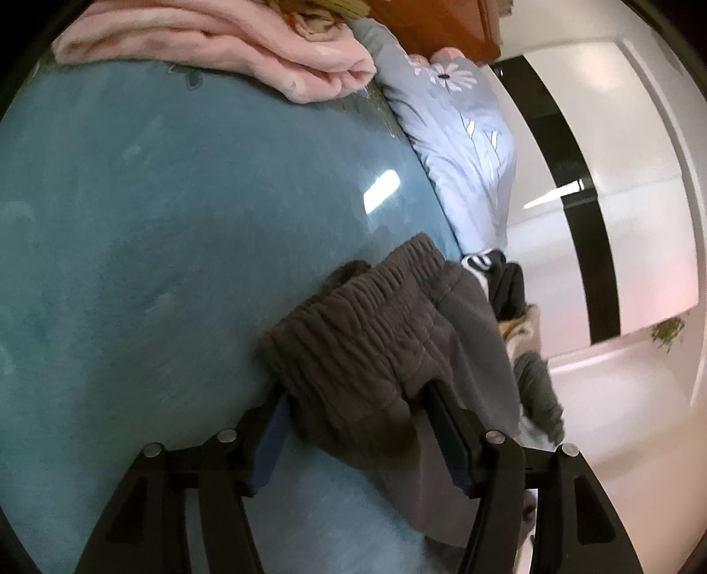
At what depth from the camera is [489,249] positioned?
545 millimetres

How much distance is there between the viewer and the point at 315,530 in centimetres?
10.4

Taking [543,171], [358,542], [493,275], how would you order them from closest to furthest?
1. [358,542]
2. [493,275]
3. [543,171]

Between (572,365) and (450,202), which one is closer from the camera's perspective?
(450,202)

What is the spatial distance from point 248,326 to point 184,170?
83 millimetres

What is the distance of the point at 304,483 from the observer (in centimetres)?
11.2

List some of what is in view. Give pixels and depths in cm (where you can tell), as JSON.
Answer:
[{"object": "light blue daisy quilt", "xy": [460, 133], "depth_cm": 66.3}, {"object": "elastic waistband", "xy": [367, 318], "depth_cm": 11.7}, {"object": "folded pink blanket", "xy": [221, 49]}, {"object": "teal bed cover", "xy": [155, 243], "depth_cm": 8.2}]

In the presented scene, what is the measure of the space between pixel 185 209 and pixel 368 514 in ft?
0.65

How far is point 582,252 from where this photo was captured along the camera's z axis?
4.383 ft

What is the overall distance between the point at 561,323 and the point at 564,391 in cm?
168.4

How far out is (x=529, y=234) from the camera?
4.896 ft

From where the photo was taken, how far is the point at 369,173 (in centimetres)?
27.5

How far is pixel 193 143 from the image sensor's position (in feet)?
0.33

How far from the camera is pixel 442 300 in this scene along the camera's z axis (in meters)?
0.15

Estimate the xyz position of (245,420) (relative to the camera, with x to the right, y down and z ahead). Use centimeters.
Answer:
(-3.9, 3.7, 8.1)

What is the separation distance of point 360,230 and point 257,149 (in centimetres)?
11.1

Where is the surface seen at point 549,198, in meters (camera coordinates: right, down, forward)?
(1.227, -0.717, 1.322)

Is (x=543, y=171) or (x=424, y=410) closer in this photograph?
(x=424, y=410)
